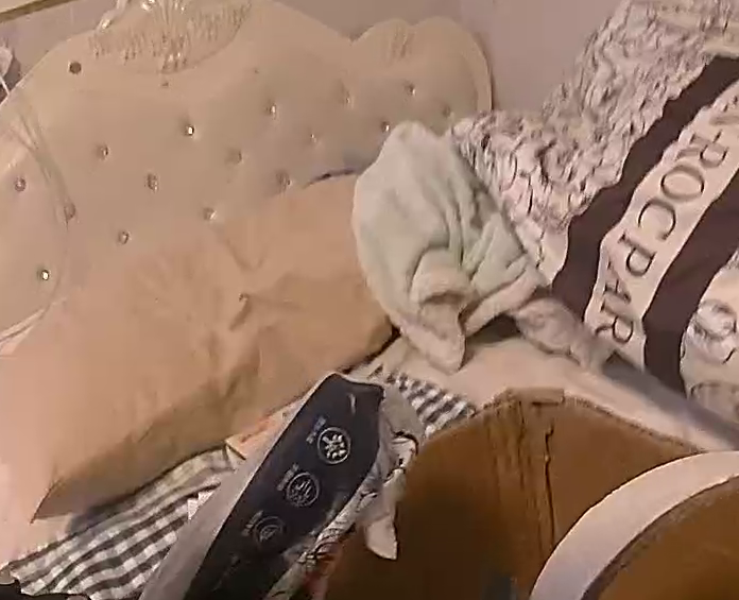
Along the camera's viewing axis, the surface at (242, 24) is 1.34 meters out.
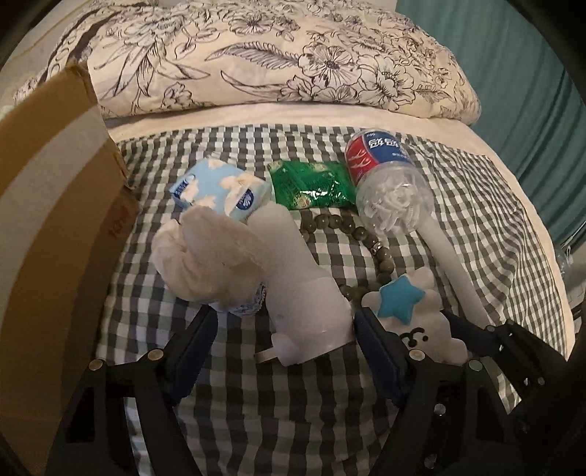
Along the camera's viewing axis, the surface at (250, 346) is 0.13 meters out.
